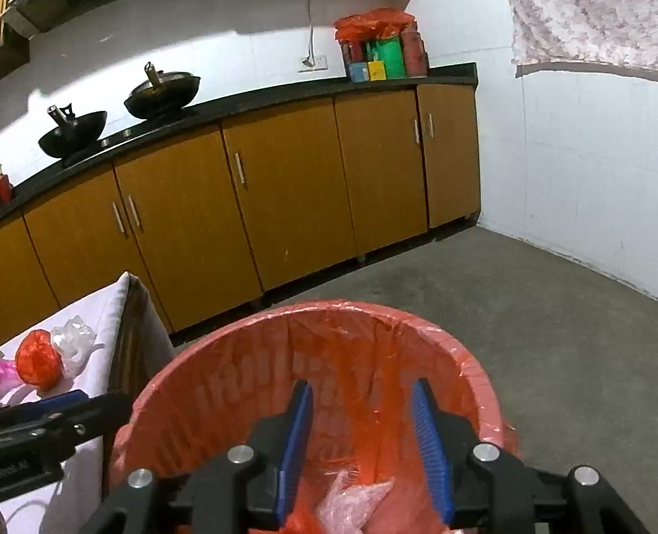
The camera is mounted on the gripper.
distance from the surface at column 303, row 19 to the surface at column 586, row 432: 205.0 cm.
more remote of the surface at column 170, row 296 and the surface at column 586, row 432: The surface at column 170, row 296.
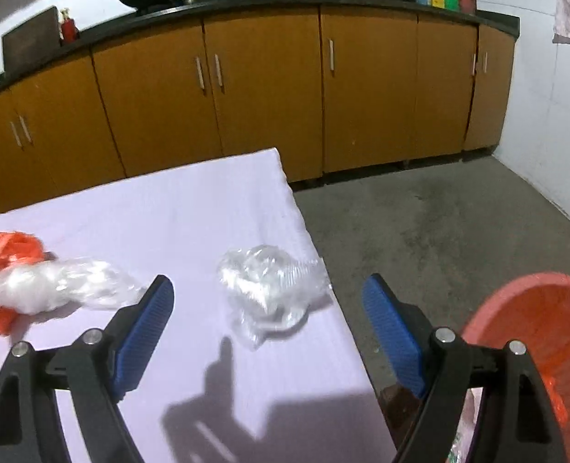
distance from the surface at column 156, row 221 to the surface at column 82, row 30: 142.8 cm.
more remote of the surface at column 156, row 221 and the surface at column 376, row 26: The surface at column 376, row 26.
